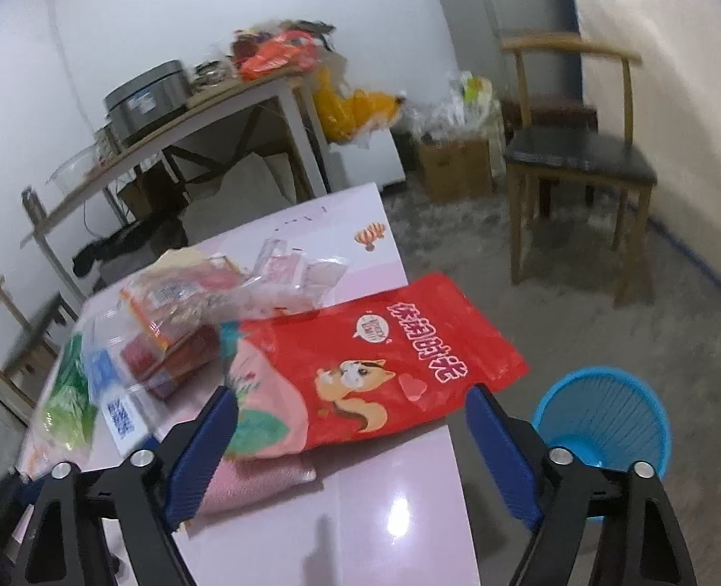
Compare the spot at 96,385 with the spot at 339,248: which one is closer to the camera? Answer: the spot at 96,385
Compare the spot at 489,116 with the spot at 533,313: which one is closer to the camera? Answer: the spot at 533,313
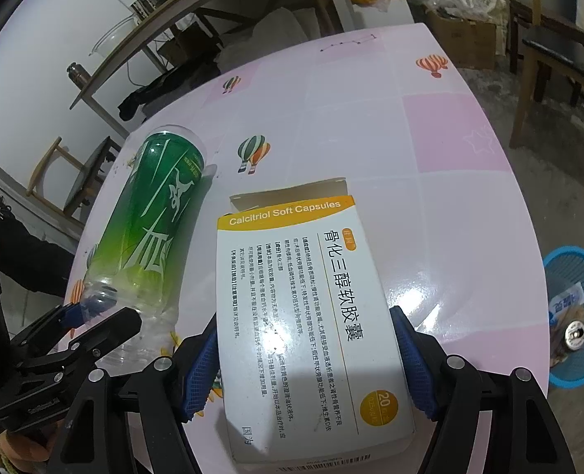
Compare the spot at 157,106 with the spot at 514,309: which one is closer to the camera? Answer: the spot at 514,309
Compare the spot at 185,59 with the spot at 213,258: which one is closer to the camera? Answer: the spot at 213,258
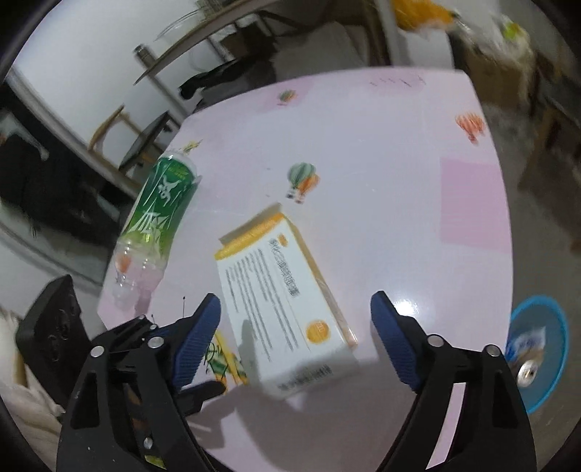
Compare the spot at 360,184 with the spot at 439,357: which one is closer to the camera? Answer: the spot at 439,357
Compare the spot at 156,303 with the spot at 436,320: which one is closer to the camera? Answer: the spot at 436,320
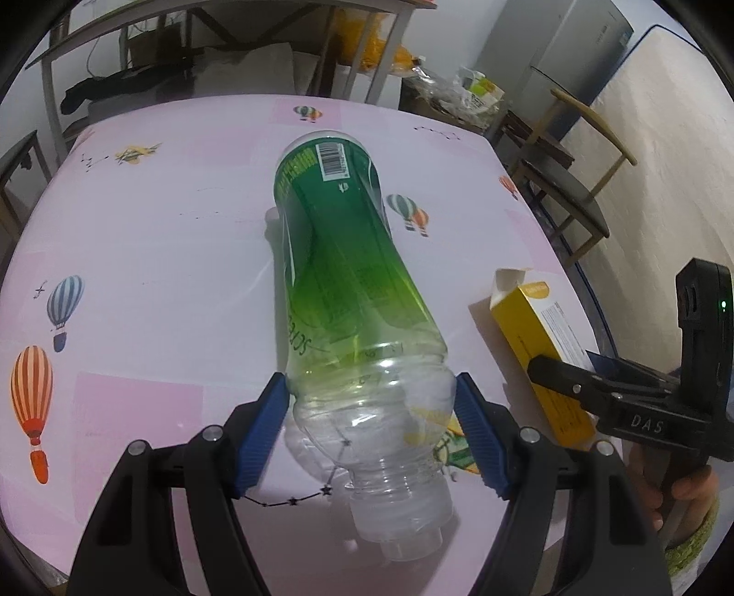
Compare the spot at 165,386 with the spot at 436,477: which one is closer to the camera? Answer: the spot at 436,477
Compare the spot at 318,273 with the spot at 345,136: which one is closer to the camera? Answer: the spot at 318,273
